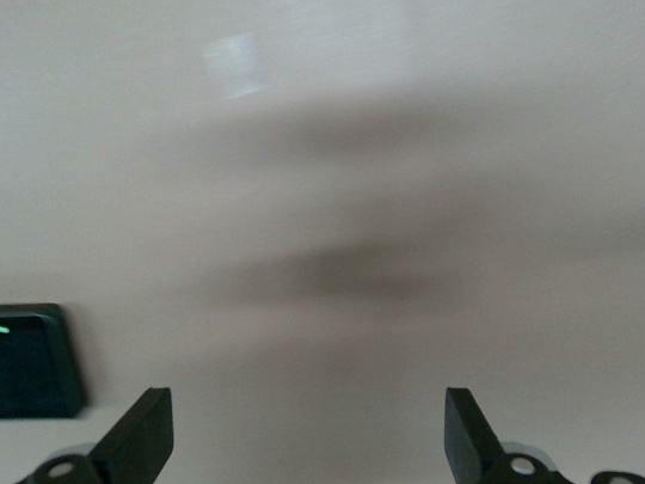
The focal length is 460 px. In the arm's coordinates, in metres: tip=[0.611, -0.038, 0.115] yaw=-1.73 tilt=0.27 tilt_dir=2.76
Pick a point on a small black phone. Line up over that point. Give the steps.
Small black phone: at (14, 347)
Where the gripper would land: (333, 254)
Offset right in the image: about -0.212 m
Offset up in the image: about -0.063 m
Image right, in the arm's axes = (cos(yaw), sin(yaw)) = (cos(-1.73), sin(-1.73)) = (-0.159, -0.987)
Image up, in the arm's axes = (-sin(yaw), cos(yaw)) = (0.987, -0.159)
Move = offset right * image right + offset up * image up = -0.212 * (-0.159, -0.987) + (-0.063) * (0.987, -0.159) = (-0.028, 0.219) m
Target = tip + move = (0.611, -0.038) + (-0.028, 0.219) = (0.583, 0.181) m
Distance to move = sqrt((-0.028)^2 + 0.219^2) = 0.221 m
Lined up before the move (within 0.02 m)? 0.221 >= 0.02, so no
